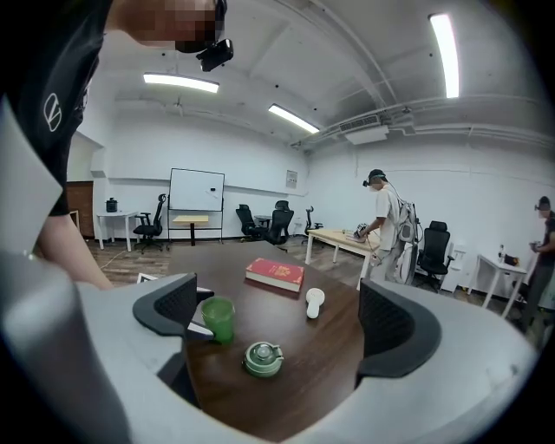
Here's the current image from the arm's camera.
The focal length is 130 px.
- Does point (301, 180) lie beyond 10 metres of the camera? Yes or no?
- No
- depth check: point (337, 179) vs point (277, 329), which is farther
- I think point (337, 179).
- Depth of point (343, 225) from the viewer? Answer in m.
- Approximately 3.4 metres.
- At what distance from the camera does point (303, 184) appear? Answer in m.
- It's 4.6 metres away.
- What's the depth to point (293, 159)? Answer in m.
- 4.2 metres.
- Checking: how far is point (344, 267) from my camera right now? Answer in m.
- Point (344, 267) sits about 2.4 metres away.
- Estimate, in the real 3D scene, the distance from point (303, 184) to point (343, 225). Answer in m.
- It's about 2.1 metres.
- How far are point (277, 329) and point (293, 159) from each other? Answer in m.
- Roughly 4.5 metres.
